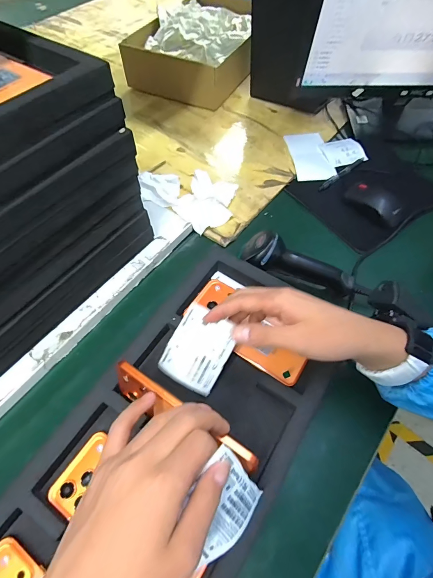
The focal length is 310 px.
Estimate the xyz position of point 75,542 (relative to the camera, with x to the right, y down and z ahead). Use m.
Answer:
(-0.087, 0.157, 0.191)

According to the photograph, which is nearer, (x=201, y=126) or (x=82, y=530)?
(x=82, y=530)

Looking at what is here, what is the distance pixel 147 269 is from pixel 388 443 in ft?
3.446

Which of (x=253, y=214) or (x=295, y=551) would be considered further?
(x=253, y=214)

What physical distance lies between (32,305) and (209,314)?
22.6 centimetres

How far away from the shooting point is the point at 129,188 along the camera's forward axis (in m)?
0.416

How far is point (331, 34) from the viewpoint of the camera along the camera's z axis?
21.92 inches

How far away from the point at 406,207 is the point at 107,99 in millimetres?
510

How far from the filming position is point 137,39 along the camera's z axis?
78.3cm

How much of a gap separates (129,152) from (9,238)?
16.6 centimetres

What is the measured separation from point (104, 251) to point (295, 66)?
1.689 ft

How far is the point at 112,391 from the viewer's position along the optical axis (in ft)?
1.142

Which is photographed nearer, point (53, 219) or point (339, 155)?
point (53, 219)

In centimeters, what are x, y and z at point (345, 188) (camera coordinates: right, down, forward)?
(24.3, -19.0, 59.9)

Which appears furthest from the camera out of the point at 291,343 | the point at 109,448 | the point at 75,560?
the point at 291,343

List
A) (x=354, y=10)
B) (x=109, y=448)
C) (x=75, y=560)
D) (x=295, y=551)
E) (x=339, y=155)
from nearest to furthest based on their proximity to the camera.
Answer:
(x=75, y=560), (x=109, y=448), (x=295, y=551), (x=354, y=10), (x=339, y=155)

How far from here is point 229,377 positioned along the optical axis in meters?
0.370

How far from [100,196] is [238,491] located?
341mm

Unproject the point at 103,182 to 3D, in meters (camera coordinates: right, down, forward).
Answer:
(-0.134, -0.125, 0.371)

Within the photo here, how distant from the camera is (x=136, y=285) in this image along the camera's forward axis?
490 mm

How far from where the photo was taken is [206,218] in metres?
0.552

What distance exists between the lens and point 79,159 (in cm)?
33.2

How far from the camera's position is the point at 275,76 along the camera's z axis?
2.195 ft
